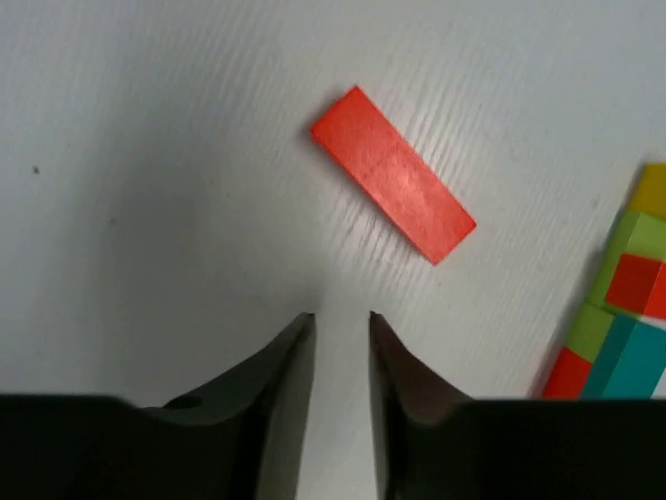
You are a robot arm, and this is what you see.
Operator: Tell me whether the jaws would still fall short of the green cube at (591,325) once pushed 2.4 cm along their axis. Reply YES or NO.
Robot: YES
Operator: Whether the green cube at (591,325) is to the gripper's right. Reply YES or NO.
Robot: YES
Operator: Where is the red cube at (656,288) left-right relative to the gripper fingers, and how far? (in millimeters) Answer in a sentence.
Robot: Centering the tool tip on the red cube at (656,288) calls for a sideways translation of 134 mm to the right.
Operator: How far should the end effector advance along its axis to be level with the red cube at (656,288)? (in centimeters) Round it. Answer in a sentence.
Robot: The forward distance from the fingertips along the tool axis to the red cube at (656,288) is 3 cm.
